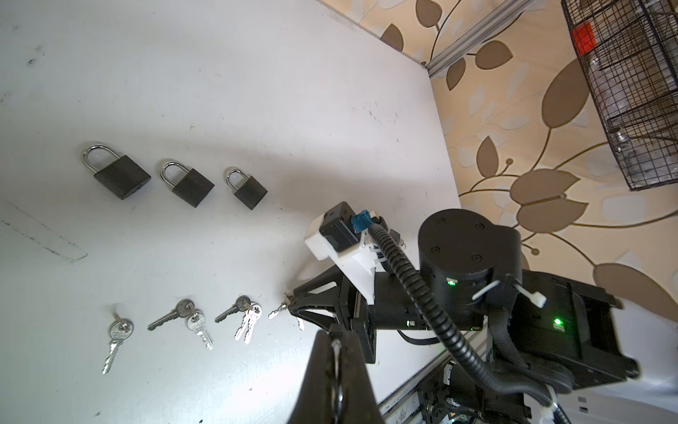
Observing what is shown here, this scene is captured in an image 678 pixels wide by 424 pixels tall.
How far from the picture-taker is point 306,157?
382 millimetres

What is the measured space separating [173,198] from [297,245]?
6.17 inches

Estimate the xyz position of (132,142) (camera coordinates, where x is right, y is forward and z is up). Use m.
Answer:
(-0.216, 0.247, 0.068)

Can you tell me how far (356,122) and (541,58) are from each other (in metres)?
0.520

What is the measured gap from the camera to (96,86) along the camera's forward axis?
0.239 meters

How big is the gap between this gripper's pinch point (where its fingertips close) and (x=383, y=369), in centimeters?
35.1

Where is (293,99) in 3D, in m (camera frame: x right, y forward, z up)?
(-0.075, 0.393, 0.175)

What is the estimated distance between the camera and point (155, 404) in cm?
21.5

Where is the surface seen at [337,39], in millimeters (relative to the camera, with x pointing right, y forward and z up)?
(-2, 503, 344)

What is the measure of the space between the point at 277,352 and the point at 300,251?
121mm

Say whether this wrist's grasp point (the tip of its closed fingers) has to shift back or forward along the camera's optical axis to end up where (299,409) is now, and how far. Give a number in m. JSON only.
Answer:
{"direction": "back", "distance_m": 0.035}

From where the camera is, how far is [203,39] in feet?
1.049

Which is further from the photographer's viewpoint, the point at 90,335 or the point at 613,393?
the point at 90,335

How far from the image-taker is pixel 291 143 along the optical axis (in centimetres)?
37.1

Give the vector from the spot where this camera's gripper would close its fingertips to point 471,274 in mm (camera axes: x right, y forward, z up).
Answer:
(90, 64, 11)

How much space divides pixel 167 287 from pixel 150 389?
0.273 ft

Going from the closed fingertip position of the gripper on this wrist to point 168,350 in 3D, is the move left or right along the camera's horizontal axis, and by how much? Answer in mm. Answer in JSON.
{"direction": "left", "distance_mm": 164}

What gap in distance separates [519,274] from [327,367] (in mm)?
147

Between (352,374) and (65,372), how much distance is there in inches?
10.33

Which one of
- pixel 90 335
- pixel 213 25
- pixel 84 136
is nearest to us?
pixel 90 335

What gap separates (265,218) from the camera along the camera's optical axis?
31.8 centimetres

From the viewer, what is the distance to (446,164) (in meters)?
0.684

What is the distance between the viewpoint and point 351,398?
62 millimetres

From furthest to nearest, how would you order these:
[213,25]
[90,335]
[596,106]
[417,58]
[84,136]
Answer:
[417,58] → [596,106] → [213,25] → [84,136] → [90,335]

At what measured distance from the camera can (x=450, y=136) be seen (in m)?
0.770

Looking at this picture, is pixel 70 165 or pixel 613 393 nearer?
pixel 613 393
